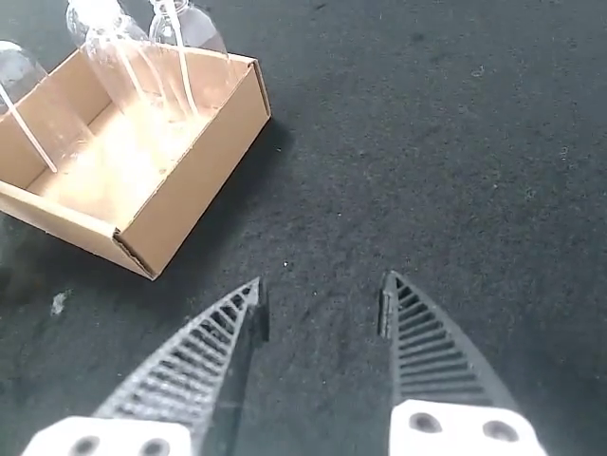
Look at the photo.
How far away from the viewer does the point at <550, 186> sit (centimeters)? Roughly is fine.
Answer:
Roughly 24 cm from the viewpoint.
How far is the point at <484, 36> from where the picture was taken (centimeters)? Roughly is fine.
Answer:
About 32 cm from the camera.
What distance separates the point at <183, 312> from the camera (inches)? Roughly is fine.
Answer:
9 in or so.
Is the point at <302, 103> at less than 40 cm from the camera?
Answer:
Yes.
